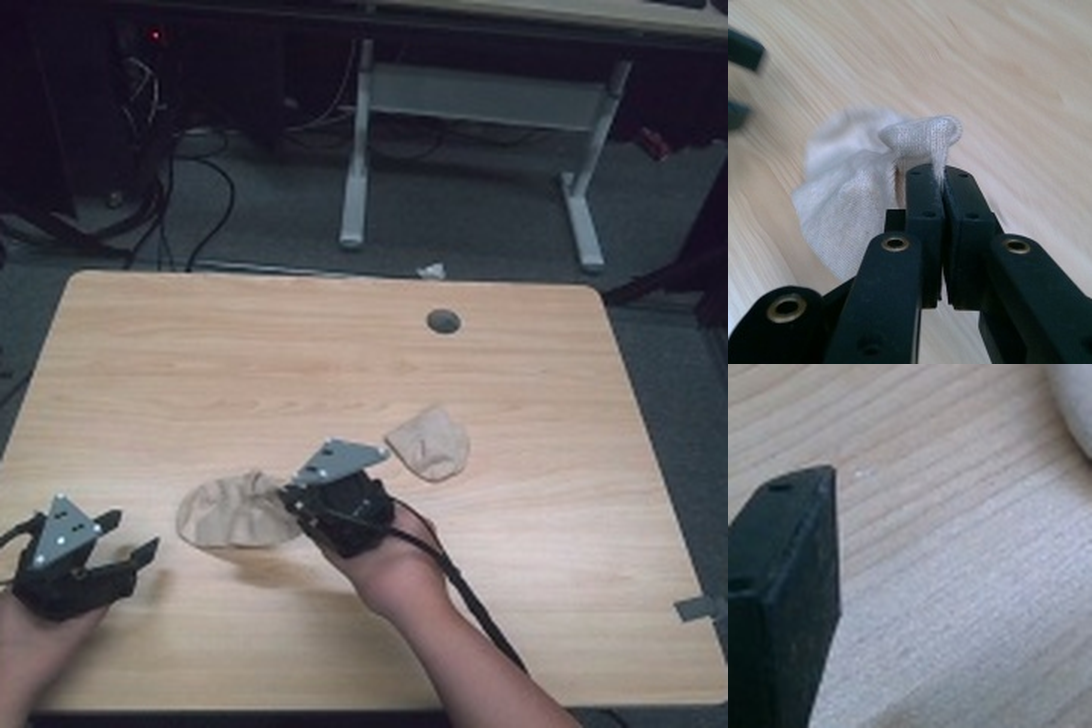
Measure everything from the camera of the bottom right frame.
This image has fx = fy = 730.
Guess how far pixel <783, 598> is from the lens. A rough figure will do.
Around 76 mm.
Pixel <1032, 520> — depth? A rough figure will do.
Around 147 mm.
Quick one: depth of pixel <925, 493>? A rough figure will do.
Around 152 mm.
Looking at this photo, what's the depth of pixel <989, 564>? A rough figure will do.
Around 143 mm.
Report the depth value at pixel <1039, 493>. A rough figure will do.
Around 150 mm.
